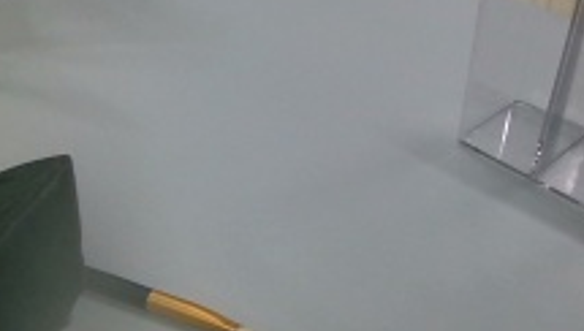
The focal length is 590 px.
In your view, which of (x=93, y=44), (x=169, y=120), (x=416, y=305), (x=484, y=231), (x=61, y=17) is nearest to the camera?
(x=416, y=305)

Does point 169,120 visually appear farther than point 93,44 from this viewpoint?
No

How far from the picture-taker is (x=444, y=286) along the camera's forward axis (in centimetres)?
22.0

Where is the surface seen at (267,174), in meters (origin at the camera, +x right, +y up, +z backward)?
(-0.011, -0.004, -0.273)

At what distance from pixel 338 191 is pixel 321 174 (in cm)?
1.4

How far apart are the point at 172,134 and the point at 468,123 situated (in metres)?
0.15

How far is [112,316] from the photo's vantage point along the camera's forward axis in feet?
0.70

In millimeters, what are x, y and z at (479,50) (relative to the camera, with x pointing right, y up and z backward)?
(82, 51, -255)

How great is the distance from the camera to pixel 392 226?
0.24 metres

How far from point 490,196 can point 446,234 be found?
33 millimetres

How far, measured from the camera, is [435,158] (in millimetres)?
280

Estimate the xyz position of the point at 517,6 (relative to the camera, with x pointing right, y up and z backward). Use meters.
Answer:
(0.090, 0.064, -0.231)

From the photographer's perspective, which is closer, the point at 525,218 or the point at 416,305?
the point at 416,305

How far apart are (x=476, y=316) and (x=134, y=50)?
0.27m

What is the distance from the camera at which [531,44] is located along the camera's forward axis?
0.767ft

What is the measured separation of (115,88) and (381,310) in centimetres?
20.6

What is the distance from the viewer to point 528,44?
9.26 inches

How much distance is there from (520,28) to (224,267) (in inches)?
5.99

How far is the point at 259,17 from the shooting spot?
1.338 ft

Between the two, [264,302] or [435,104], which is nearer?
[264,302]

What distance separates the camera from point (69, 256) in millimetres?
83

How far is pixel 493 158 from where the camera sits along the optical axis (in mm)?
276

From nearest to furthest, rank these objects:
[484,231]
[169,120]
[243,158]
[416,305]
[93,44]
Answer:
1. [416,305]
2. [484,231]
3. [243,158]
4. [169,120]
5. [93,44]
